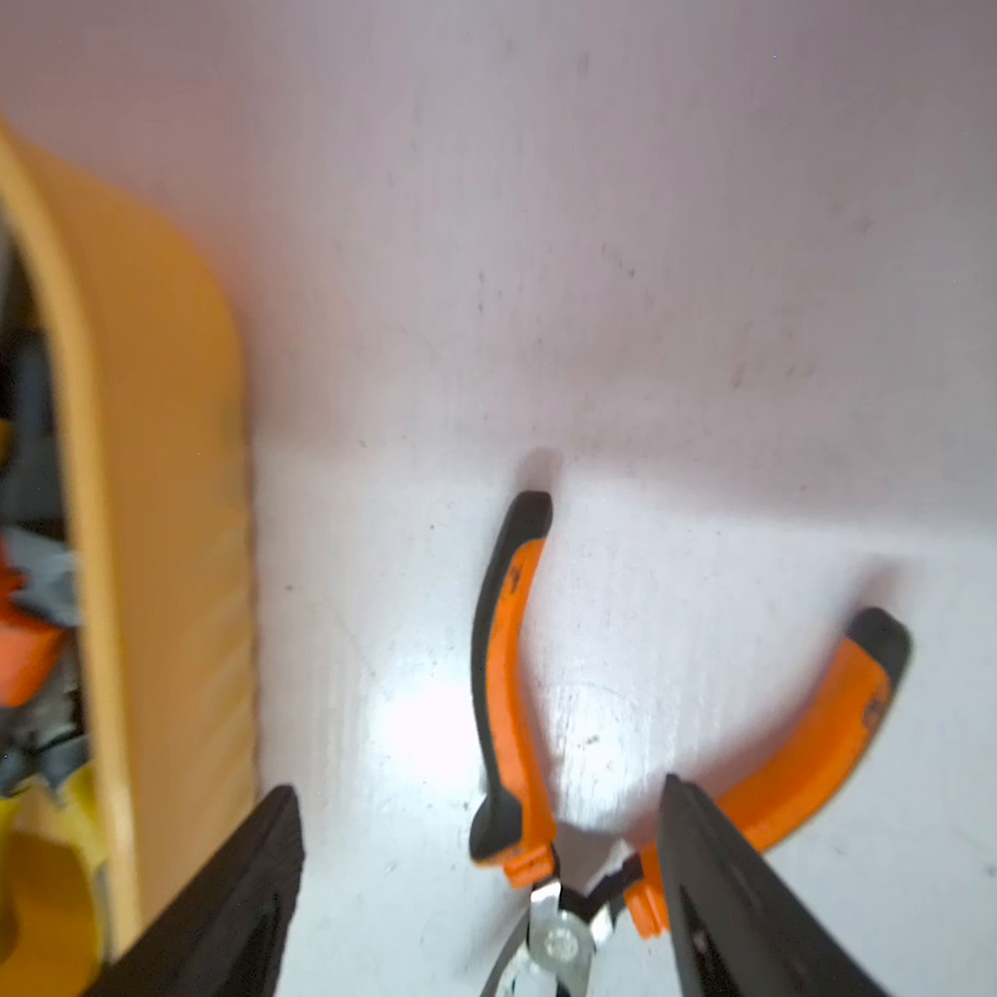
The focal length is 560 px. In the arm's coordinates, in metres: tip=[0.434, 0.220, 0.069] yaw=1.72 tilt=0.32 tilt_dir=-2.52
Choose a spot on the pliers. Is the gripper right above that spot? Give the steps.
Pliers: pixel (568, 922)
Going straight down, the gripper lands at: (525, 687)
Gap right in the image ≈ 0.013 m
Gap up in the image ≈ -0.058 m
Image right, in the arm's axes = (cos(yaw), sin(yaw)) = (cos(1.72), sin(1.72)) = (-0.149, 0.989)
Image up, in the arm's axes = (-sin(yaw), cos(yaw)) = (-0.989, -0.149)
Move = gap right × image right + gap up × image up = 0.013 × (-0.149, 0.989) + (-0.058) × (-0.989, -0.149) = (0.055, 0.021) m
Goal = tip + move = (0.434, 0.220) + (0.055, 0.021) = (0.489, 0.241) m
Length of the move = √(0.055² + 0.021²) = 0.059 m
Lined up (within 0.02 m)? 0.059 ≥ 0.02, so no
